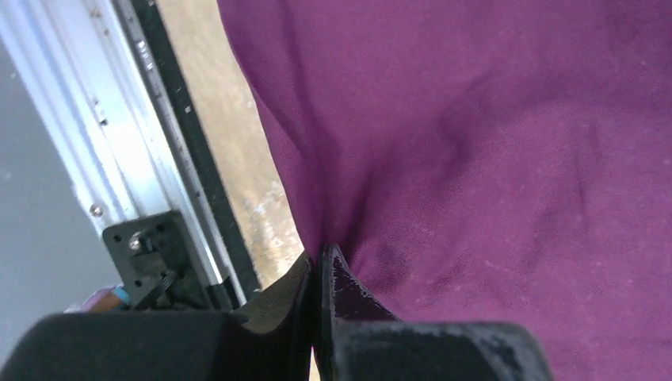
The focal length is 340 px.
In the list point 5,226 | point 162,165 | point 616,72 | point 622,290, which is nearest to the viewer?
point 616,72

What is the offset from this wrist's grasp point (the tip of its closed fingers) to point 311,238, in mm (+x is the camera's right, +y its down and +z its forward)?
(-11, 4, 67)

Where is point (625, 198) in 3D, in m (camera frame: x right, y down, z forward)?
(0.166, 0.003, 0.196)

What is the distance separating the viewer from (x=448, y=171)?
0.208 metres

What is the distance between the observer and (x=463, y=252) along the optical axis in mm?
218

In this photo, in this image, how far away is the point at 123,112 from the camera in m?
0.244

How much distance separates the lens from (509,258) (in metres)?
0.216

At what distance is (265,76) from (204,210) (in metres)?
0.115

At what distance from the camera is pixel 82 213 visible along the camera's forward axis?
27.7 centimetres

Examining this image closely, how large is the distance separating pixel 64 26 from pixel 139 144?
0.301 ft

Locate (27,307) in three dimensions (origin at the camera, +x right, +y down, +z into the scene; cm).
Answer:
(-29.5, 10.7, 31.6)

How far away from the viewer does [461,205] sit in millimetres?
210

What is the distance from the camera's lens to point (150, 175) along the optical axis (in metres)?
0.255

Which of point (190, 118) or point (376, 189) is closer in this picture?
point (376, 189)

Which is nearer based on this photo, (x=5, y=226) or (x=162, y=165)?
(x=162, y=165)

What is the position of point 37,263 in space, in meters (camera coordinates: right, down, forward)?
(-0.273, 0.062, 0.302)

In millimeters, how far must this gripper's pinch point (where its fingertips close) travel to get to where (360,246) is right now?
69

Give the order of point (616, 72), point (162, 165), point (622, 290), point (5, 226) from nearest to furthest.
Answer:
point (616, 72) < point (622, 290) < point (162, 165) < point (5, 226)

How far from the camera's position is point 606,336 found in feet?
0.724

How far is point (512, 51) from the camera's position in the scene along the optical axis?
189 mm

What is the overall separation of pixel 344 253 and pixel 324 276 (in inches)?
4.28

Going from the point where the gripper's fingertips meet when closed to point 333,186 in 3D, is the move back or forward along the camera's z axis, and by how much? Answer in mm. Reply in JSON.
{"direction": "forward", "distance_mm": 63}

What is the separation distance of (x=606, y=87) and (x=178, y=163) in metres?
0.276

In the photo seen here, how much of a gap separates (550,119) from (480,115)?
1.48 inches

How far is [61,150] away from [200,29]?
0.148m

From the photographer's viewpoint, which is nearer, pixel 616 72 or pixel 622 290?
pixel 616 72

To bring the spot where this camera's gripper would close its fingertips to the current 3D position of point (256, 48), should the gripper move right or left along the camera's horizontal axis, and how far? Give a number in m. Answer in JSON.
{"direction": "left", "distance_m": 0.044}
